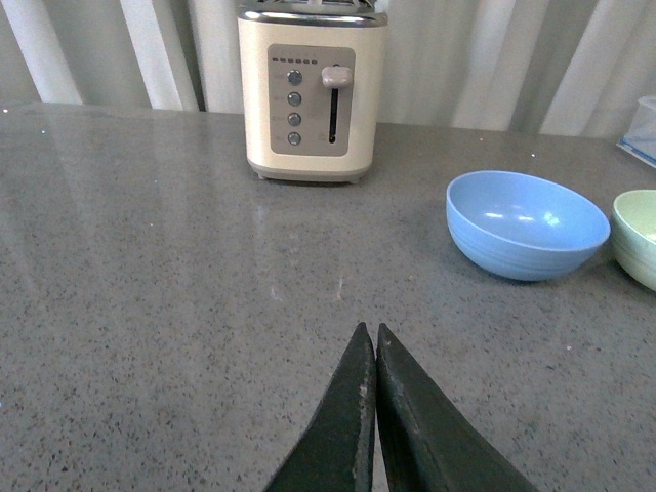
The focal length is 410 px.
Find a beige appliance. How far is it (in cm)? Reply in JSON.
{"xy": [311, 51], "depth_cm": 39.1}
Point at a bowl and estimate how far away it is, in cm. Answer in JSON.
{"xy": [525, 228], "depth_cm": 39.7}
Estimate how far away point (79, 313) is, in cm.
30.2
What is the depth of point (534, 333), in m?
0.307
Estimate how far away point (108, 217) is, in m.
0.413
